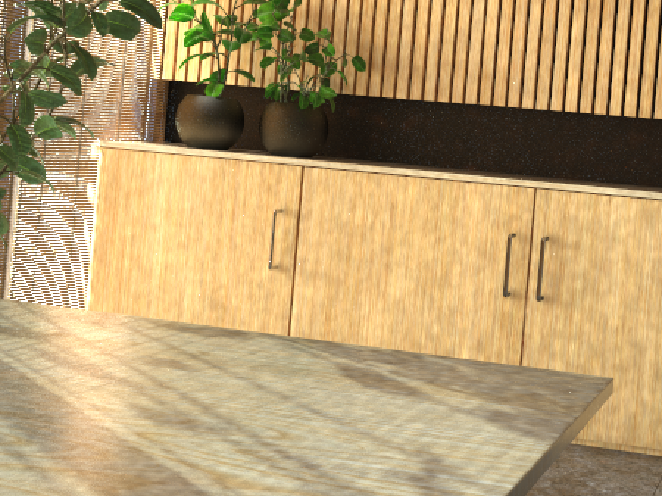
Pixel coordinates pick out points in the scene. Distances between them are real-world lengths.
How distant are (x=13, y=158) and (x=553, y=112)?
3.06 meters

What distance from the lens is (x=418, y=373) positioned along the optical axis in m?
2.99

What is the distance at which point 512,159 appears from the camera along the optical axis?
723cm

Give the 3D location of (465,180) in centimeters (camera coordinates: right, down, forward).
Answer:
(67, -34, 650)

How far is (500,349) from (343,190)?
1144mm

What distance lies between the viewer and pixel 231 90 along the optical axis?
25.6 ft

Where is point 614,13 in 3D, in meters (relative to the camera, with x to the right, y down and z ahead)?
(1.51, -1.24, 6.79)

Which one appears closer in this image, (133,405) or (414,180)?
(133,405)

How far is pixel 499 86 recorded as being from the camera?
7027mm

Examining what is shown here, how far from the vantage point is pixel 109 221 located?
23.7ft

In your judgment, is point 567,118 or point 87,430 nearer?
point 87,430

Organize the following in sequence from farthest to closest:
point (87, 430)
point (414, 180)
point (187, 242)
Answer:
point (187, 242) → point (414, 180) → point (87, 430)

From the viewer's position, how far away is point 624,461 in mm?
6137

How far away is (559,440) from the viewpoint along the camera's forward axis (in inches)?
96.4

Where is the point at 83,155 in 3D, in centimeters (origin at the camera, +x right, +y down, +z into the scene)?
(-130, -50, 708)

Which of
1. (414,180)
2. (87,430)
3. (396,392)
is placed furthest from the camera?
(414,180)

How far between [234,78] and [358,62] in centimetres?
81

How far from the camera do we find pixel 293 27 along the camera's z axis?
7.46m

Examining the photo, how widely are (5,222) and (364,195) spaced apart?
1.82m

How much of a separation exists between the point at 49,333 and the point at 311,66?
443 cm

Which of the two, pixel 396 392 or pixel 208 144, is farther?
pixel 208 144

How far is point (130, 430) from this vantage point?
7.57 feet

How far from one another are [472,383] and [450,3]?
14.8 ft
